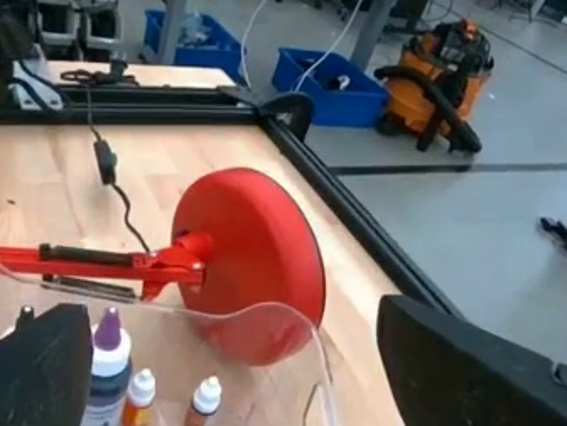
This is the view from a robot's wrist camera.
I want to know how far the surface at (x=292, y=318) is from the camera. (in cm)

Roughly 37.5 cm.

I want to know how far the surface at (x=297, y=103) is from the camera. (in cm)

Roughly 80.8 cm.

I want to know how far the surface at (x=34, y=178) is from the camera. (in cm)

Roughly 54.1 cm.

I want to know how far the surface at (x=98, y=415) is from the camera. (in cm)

Roughly 30.3 cm.

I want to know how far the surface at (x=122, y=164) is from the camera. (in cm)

Roughly 61.1 cm.

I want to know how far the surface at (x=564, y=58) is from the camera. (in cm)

Roughly 573.6 cm.

